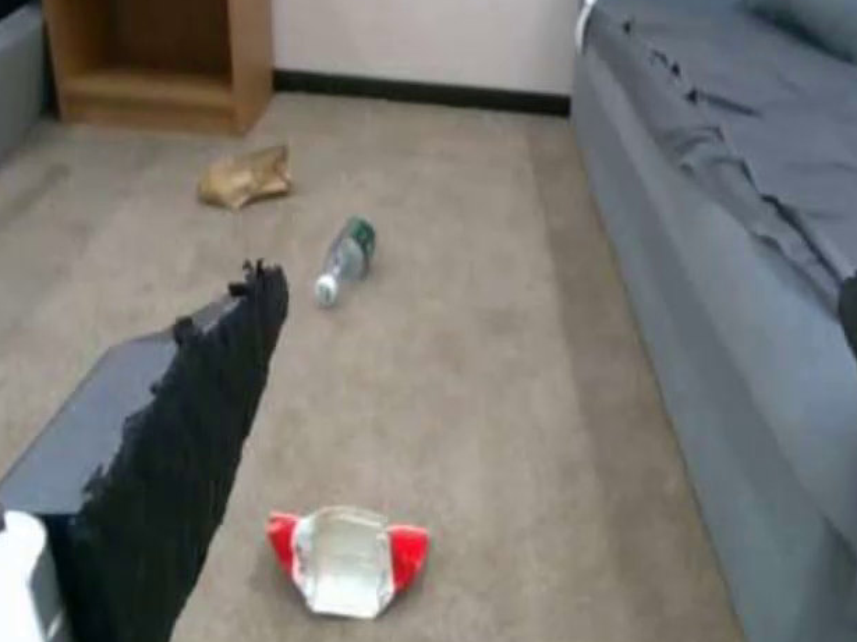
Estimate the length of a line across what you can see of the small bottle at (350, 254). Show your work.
True size ≈ 14.3 cm
Edge pixels: (330, 307), (364, 220)
Size in the image = √((364 − 330)² + (307 − 220)²) = 93 px
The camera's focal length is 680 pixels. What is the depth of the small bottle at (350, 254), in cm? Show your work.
Depth = focal length × true size / size in the image = 680 × 14.3 / 93 = 104.6 cm
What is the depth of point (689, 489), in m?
0.849
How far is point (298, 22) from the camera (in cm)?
179.5
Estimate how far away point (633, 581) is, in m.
0.735
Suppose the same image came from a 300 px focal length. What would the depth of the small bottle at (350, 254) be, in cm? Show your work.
Depth = focal length × true size / size in the image = 300 × 14.3 / 93 = 46.1 cm
